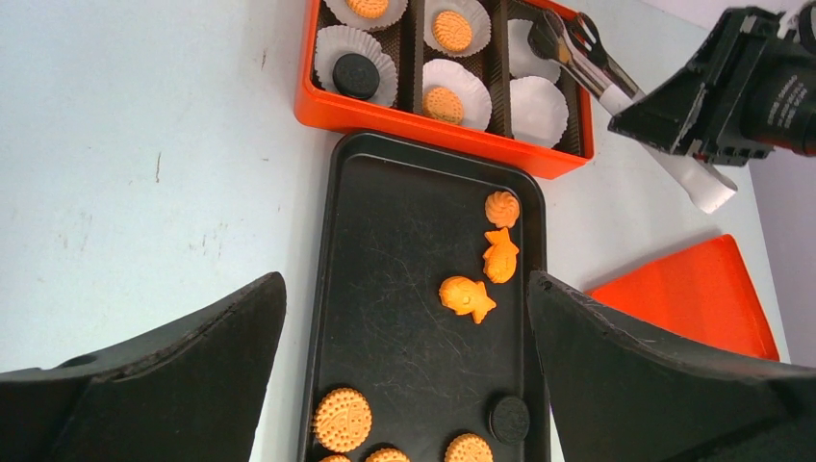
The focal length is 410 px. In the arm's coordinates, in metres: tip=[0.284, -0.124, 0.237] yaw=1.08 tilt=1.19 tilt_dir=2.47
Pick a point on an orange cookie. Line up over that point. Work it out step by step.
Orange cookie: pixel (344, 411)
Where the gripper would land: (299, 319)
Gap right in the picture ≈ 0.039 m
Gap up in the picture ≈ -0.075 m
Picture right, in the arm's axes = (cos(yaw), sin(yaw)) = (cos(1.08), sin(1.08)) = (0.471, 0.882)
Picture up, in the arm's axes = (-sin(yaw), cos(yaw)) = (-0.882, 0.471)
Move = gap right × picture right + gap up × picture up = 0.039 × (0.471, 0.882) + (-0.075) × (-0.882, 0.471) = (0.085, -0.001) m
Goal = tip + move = (0.284, -0.124) + (0.085, -0.001) = (0.369, -0.125) m
Distance to move = √(0.085² + (-0.001)²) = 0.085 m
Lined up to begin with (within 0.02 m)? 0.085 ≥ 0.02, so no
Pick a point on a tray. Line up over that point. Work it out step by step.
Tray: pixel (432, 365)
Where the gripper would land: (299, 319)
Gap right in the picture ≈ 0.125 m
Gap up in the picture ≈ -0.040 m
Picture right, in the arm's axes = (cos(yaw), sin(yaw)) = (cos(1.08), sin(1.08)) = (0.471, 0.882)
Picture up, in the arm's axes = (-sin(yaw), cos(yaw)) = (-0.882, 0.471)
Move = gap right × picture right + gap up × picture up = 0.125 × (0.471, 0.882) + (-0.040) × (-0.882, 0.471) = (0.094, 0.091) m
Goal = tip + move = (0.284, -0.124) + (0.094, 0.091) = (0.378, -0.033) m
Distance to move = √(0.094² + 0.091²) = 0.131 m
Lined up to begin with (within 0.02 m)? 0.131 ≥ 0.02, so no
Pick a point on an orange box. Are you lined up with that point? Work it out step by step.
Orange box: pixel (330, 111)
Where the gripper would land: (299, 319)
Gap right in the picture ≈ 0.007 m
Gap up in the picture ≈ 0.175 m
Picture right, in the arm's axes = (cos(yaw), sin(yaw)) = (cos(1.08), sin(1.08)) = (0.471, 0.882)
Picture up, in the arm's axes = (-sin(yaw), cos(yaw)) = (-0.882, 0.471)
Move = gap right × picture right + gap up × picture up = 0.007 × (0.471, 0.882) + 0.175 × (-0.882, 0.471) = (-0.151, 0.089) m
Goal = tip + move = (0.284, -0.124) + (-0.151, 0.089) = (0.133, -0.035) m
Distance to move = √((-0.151)² + 0.089²) = 0.175 m
Lined up (within 0.02 m)? 0.175 ≥ 0.02, so no
